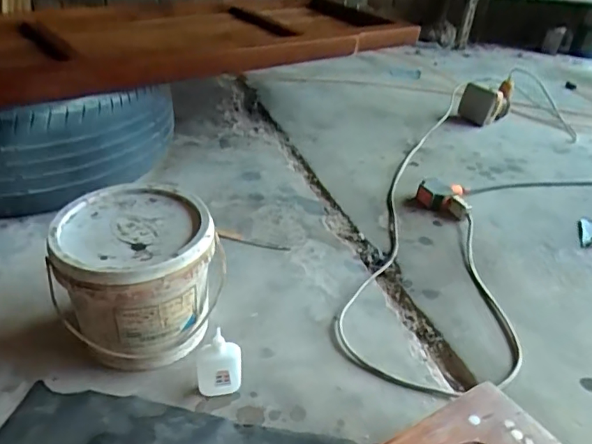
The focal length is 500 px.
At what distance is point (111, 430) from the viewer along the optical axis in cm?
56.4

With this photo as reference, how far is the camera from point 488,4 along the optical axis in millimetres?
2019

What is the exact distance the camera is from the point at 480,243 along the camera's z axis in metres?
0.918

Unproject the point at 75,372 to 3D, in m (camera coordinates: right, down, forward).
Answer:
(-0.278, 0.190, 0.629)

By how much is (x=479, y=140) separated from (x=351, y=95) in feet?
1.237

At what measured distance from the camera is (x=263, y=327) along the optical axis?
2.362 ft

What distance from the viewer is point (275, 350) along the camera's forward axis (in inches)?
26.87

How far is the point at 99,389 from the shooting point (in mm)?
611

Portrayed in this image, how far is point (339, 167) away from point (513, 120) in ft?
2.063

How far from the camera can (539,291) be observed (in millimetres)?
815

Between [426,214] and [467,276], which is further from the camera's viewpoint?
[426,214]

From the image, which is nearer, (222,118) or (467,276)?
(467,276)

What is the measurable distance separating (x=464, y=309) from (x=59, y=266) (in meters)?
0.573

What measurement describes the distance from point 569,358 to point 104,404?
616 millimetres

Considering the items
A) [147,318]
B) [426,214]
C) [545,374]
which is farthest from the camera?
[426,214]

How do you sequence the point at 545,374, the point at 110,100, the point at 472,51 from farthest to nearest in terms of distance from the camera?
the point at 472,51
the point at 110,100
the point at 545,374

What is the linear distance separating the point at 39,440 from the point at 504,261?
75.2 centimetres

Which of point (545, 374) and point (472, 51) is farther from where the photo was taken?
point (472, 51)

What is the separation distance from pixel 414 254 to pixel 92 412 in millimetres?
561

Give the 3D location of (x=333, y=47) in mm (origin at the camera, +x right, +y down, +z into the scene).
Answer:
(88, -407, 1162)

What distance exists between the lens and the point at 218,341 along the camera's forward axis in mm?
576

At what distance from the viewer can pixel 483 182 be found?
111.3cm

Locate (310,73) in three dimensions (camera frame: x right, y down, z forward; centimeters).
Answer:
(5.1, -50.6, 170.3)
